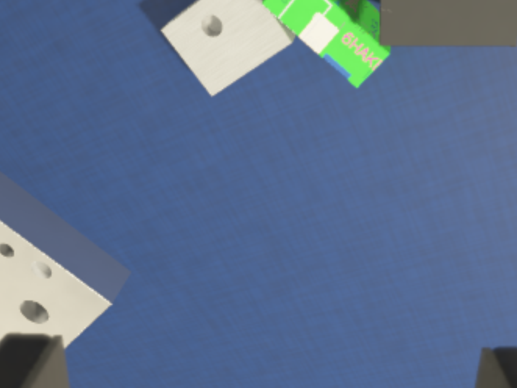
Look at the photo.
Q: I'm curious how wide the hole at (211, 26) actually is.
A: 0.013m
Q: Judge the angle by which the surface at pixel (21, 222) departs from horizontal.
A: 90 deg
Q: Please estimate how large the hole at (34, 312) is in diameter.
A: 0.024m
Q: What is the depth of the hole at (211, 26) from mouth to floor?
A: 0.010m
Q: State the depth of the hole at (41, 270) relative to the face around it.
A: 0.006m
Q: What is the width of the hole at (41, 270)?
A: 0.017m
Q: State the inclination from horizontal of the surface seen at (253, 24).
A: 0 deg
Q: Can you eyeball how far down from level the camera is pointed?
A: 56 deg
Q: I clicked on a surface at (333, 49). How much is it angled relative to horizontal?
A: 0 deg
